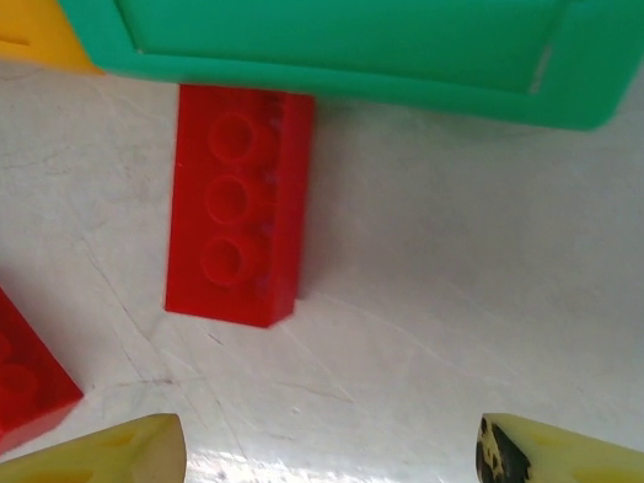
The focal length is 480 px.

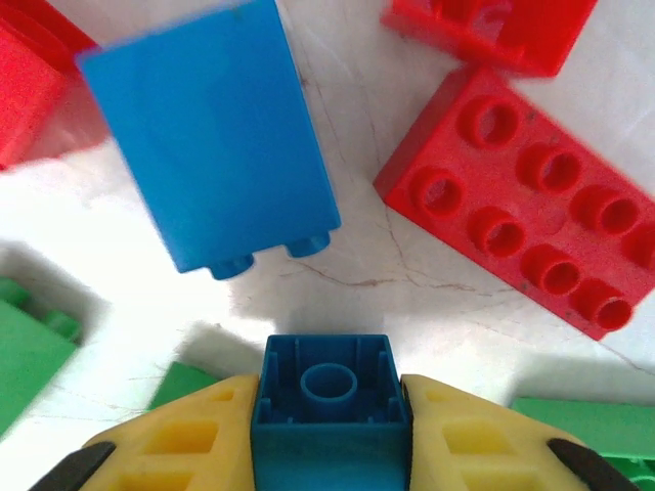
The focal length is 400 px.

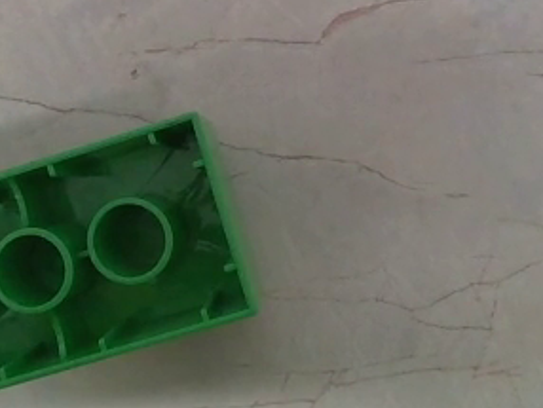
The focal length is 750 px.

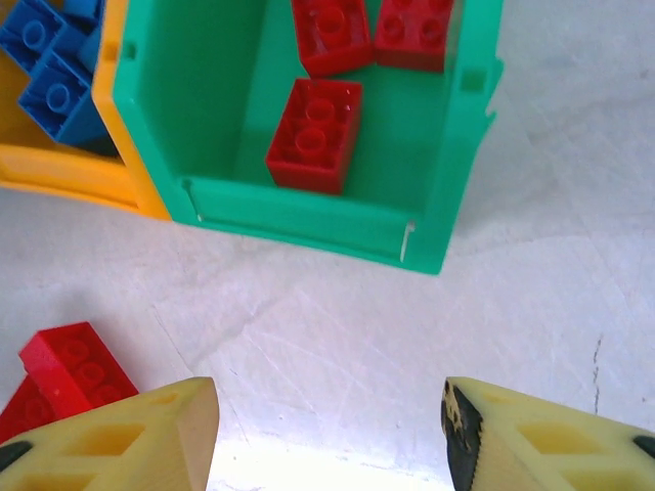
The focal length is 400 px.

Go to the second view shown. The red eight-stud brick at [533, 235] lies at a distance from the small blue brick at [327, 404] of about 56 mm.
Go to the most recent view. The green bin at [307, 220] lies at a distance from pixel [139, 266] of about 122 mm.
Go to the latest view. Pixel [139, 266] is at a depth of 228 mm.
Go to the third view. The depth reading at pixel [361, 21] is 131 mm.
